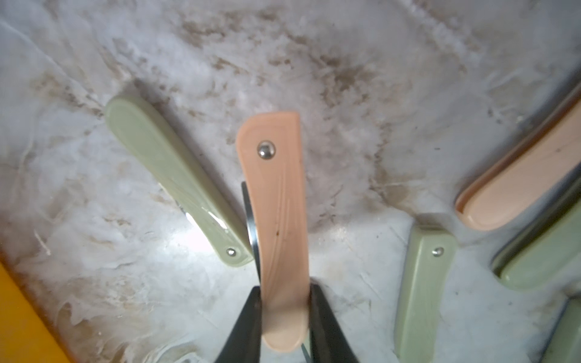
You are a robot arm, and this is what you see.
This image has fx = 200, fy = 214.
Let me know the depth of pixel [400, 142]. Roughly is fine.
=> 4 inches
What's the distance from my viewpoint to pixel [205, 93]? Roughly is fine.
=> 4 inches
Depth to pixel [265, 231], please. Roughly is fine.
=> 3 inches
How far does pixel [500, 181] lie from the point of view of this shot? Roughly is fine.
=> 4 inches
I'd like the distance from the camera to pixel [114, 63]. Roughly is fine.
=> 4 inches
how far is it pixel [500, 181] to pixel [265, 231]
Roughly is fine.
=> 4 inches
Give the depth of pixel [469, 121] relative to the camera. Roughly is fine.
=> 4 inches
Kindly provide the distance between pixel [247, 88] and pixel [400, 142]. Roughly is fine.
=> 3 inches
